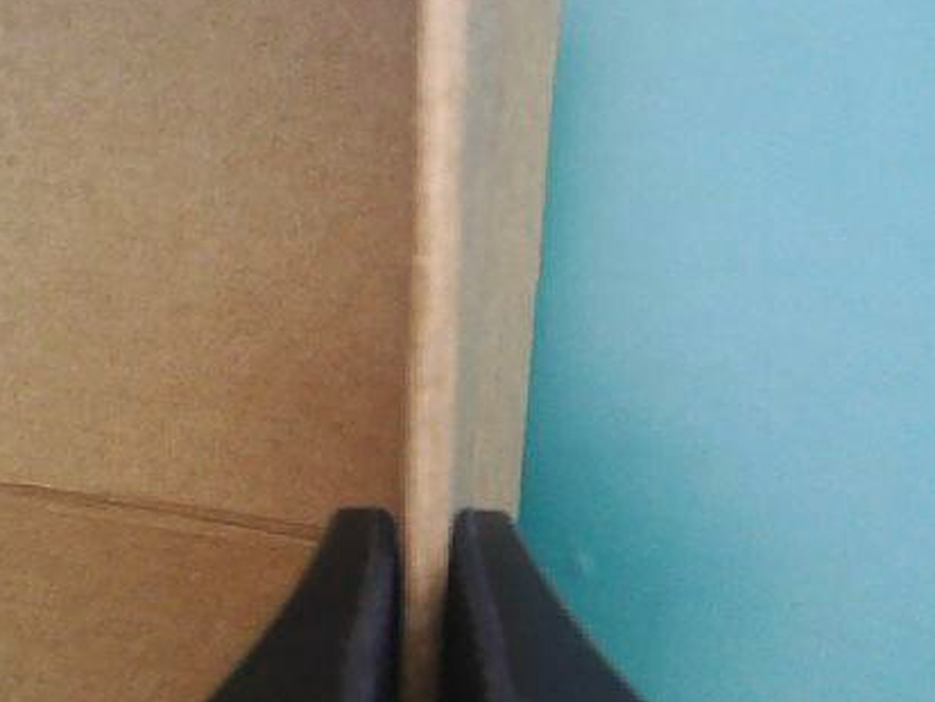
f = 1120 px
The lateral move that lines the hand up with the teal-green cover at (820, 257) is 89 millimetres right.
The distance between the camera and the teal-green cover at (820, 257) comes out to 249 millimetres.
